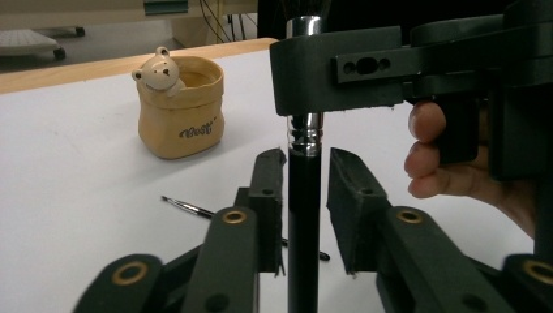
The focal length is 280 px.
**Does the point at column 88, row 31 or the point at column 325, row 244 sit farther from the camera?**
The point at column 88, row 31.

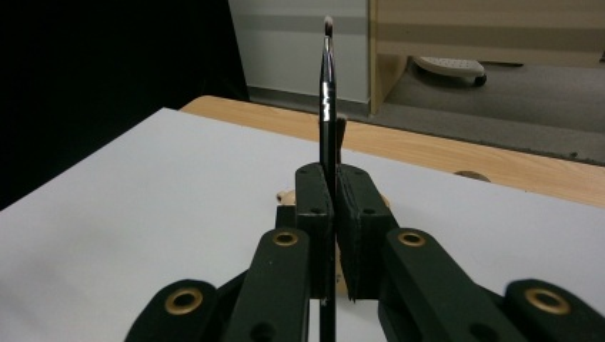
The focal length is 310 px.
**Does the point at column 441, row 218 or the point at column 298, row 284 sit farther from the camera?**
The point at column 441, row 218.

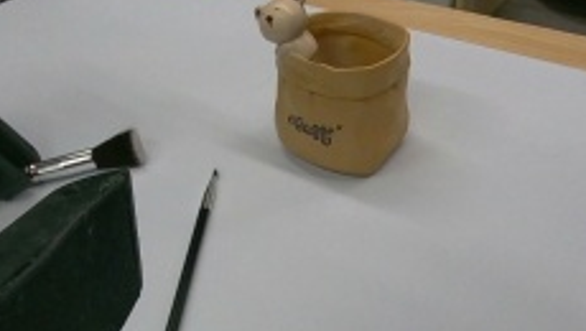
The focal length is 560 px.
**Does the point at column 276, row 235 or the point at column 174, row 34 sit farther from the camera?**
The point at column 174, row 34.

